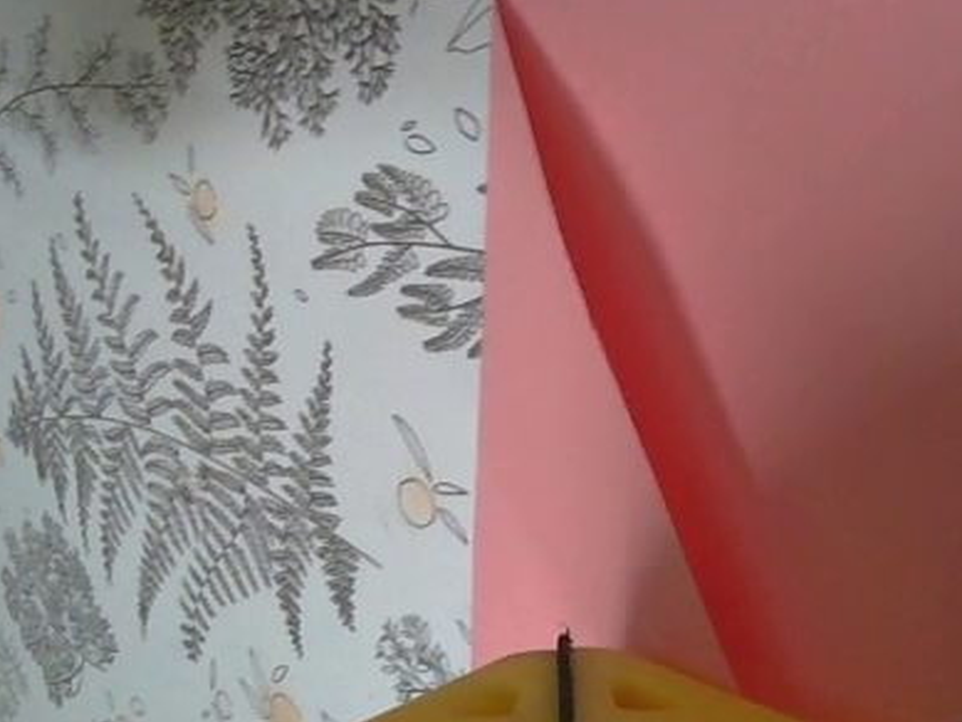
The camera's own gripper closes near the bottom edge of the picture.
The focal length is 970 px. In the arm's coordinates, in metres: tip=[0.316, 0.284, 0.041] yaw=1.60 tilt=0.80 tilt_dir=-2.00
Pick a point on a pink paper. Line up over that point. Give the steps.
Pink paper: at (918, 231)
Spot straight below the gripper: (689, 627)
Error right in the image: about 0.025 m
Error up in the image: about 0.044 m
Image right, in the arm's axes = (cos(yaw), sin(yaw)) = (cos(1.60), sin(1.60)) = (-0.029, 1.000)
Image up, in the arm's axes = (-sin(yaw), cos(yaw)) = (-1.000, -0.029)
Move = error right * image right + error up * image up = 0.025 * (-0.029, 1.000) + 0.044 * (-1.000, -0.029) = (-0.045, 0.024) m
New position = tip + move = (0.316, 0.284) + (-0.045, 0.024) = (0.271, 0.308) m
Distance to move = sqrt((-0.045)^2 + 0.024^2) = 0.051 m
Lined up already (within 0.02 m)? 0.051 >= 0.02, so no
